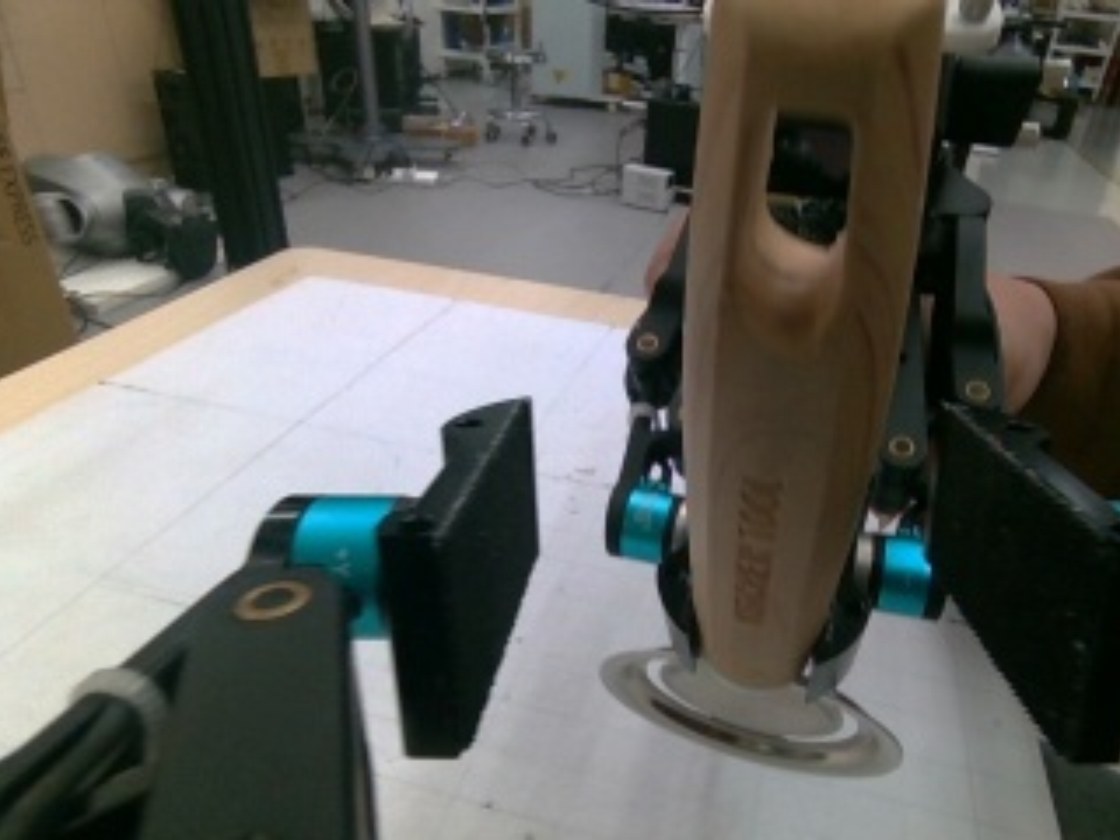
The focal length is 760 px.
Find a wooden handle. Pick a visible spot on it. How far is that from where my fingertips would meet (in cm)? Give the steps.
Where the fingertips would meet: pixel (727, 469), depth ≈ 11.4 cm
Wooden handle: pixel (799, 306), depth ≈ 8.9 cm
Forward = object depth - fingertip depth = 8.9 - 11.4 = -2.5 cm
Right of the fingertips ≈ 0.6 cm
Down from the fingertips ≈ -2.1 cm
Distance = √(forward² + right² + down²) = √((-2.5)² + 0.6² + (-2.1)²) = 3.3 cm
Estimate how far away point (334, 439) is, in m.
0.41
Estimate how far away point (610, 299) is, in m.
0.65
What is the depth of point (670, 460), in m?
0.17
